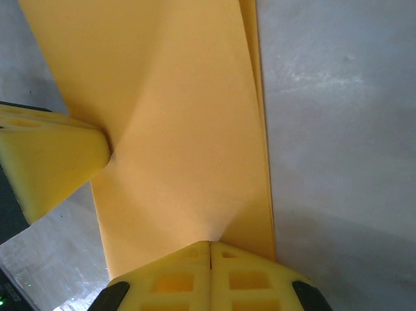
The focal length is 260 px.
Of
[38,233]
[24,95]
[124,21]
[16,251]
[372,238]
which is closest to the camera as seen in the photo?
[372,238]

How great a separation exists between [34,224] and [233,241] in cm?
20.5

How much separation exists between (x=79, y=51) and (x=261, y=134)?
0.284 feet

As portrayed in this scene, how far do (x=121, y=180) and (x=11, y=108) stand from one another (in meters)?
0.06

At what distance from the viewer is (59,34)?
0.365 ft

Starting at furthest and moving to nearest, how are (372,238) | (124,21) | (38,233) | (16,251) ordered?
(16,251)
(38,233)
(124,21)
(372,238)

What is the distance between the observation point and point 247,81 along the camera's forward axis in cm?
6.8

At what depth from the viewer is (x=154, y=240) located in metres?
0.11

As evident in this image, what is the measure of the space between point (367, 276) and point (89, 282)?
17.7cm

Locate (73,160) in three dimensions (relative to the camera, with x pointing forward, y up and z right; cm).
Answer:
(9.9, -0.1, -5.2)

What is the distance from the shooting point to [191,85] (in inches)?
3.10

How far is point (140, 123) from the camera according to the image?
0.319 feet

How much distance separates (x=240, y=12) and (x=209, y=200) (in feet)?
0.19

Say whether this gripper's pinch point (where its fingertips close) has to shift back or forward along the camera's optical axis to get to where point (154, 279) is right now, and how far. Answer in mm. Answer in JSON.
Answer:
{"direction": "back", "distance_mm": 26}

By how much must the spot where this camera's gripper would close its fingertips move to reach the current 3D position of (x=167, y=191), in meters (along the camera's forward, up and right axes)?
(0.006, 0.022, -0.016)

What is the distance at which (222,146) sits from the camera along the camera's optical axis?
0.08 metres

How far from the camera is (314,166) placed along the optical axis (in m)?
0.06

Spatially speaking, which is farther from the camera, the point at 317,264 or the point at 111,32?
the point at 111,32

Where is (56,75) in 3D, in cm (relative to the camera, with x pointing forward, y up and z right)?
(12.4, 4.0, -7.4)

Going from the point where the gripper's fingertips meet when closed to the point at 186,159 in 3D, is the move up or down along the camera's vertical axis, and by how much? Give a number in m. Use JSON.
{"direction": "up", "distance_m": 0.035}

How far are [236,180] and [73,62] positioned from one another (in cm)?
9.0

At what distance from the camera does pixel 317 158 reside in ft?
0.21

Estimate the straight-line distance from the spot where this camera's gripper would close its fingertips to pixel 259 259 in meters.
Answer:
0.02

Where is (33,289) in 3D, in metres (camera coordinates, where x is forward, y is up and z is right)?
(0.287, -0.149, -0.198)

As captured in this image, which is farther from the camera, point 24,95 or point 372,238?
point 24,95

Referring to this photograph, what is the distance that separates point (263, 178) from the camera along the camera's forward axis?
0.07 metres

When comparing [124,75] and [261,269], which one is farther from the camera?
[124,75]
